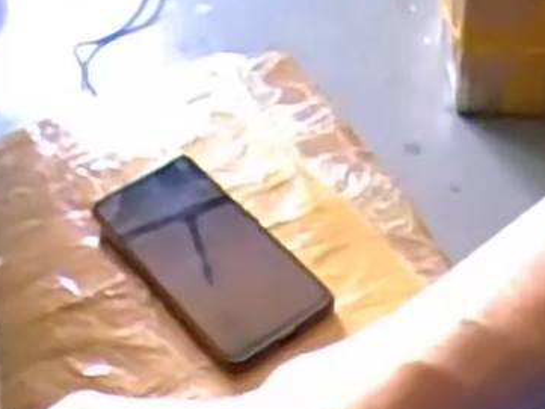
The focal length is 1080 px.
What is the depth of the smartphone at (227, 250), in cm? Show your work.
Edges: (130, 182), (288, 342)
Physical span across the line of sight ≈ 14.4 cm
Span in pixels = √((288 - 130)² + (342 - 182)²) = 225 px
Distance = focal length · physical span / span in pixels = 1080 · 14.4 / 225 = 69.1 cm
